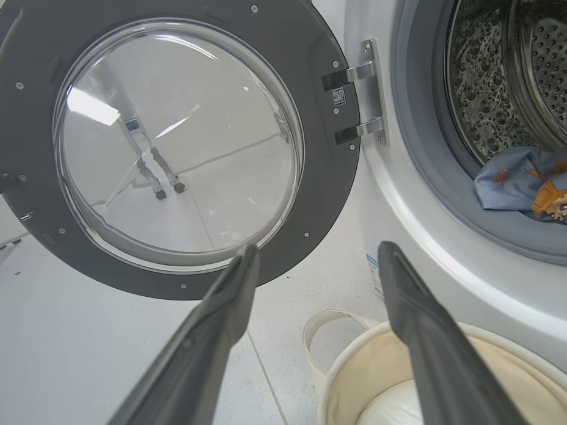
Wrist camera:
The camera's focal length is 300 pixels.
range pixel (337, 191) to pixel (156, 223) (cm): 25.7
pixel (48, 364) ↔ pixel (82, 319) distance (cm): 15.9
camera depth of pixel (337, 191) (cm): 44.6
